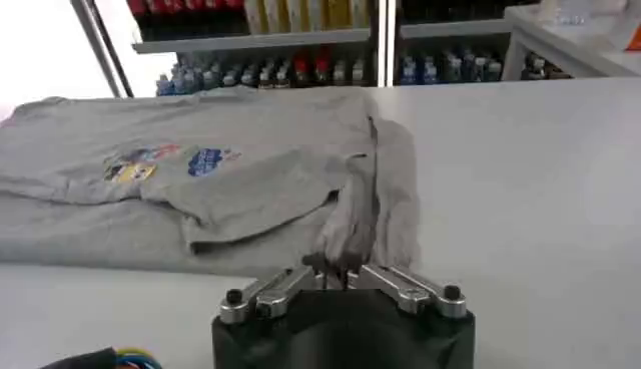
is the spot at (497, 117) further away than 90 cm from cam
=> no
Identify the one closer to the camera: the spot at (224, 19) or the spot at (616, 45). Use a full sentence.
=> The nearer to the camera, of the spot at (224, 19) and the spot at (616, 45), is the spot at (616, 45).
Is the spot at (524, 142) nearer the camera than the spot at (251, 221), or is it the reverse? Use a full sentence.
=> In this photo, of the spot at (524, 142) and the spot at (251, 221), the one closer to the camera is the spot at (251, 221).
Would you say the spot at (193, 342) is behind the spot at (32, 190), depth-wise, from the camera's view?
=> no
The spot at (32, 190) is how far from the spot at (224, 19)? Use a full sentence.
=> Measured in 3D, the distance from the spot at (224, 19) to the spot at (32, 190) is 103.5 cm.
